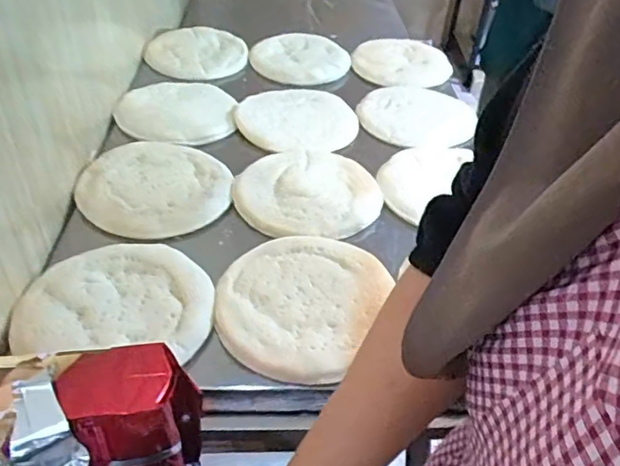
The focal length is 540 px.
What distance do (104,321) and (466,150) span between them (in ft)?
1.92

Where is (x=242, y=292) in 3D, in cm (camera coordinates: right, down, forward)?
(-7.4, 6.5, 59.2)

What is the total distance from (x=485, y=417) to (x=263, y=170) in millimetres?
604

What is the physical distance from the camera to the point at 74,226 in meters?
0.68

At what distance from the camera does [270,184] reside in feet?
2.45

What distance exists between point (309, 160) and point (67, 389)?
51.2 cm

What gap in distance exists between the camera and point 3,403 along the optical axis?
372mm

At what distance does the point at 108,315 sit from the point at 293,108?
0.52m

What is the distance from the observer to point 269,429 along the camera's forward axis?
52.5 centimetres

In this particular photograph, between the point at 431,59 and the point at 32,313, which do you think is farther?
the point at 431,59

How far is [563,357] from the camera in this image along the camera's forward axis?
0.17 meters

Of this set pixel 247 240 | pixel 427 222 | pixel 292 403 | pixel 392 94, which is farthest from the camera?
pixel 392 94

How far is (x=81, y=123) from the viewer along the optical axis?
0.82 metres

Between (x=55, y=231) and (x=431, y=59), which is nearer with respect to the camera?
(x=55, y=231)

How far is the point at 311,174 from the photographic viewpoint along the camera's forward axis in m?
0.78

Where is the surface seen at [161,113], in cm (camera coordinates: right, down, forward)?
(-24.2, -19.5, 87.9)

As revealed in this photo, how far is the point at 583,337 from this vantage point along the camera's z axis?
161mm

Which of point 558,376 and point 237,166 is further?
point 237,166

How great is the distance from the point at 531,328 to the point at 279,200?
55.5cm

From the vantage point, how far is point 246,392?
1.720 feet

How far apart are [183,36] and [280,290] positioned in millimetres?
757

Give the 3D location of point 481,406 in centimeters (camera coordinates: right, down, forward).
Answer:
(6.8, 6.8, 21.2)

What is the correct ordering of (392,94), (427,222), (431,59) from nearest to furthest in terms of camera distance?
1. (427,222)
2. (392,94)
3. (431,59)
